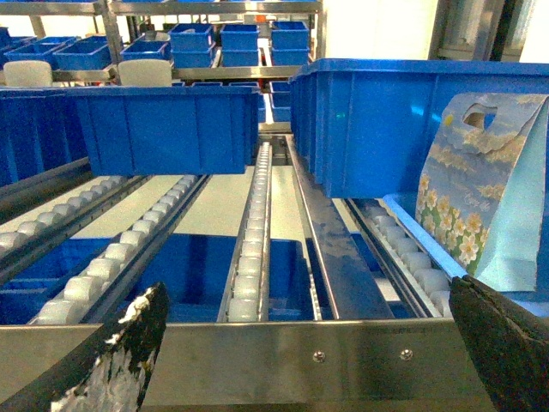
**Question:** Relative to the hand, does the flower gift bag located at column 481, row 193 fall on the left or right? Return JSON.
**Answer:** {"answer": "right"}

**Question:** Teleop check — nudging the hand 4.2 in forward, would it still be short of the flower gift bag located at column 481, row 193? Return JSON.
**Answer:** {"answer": true}

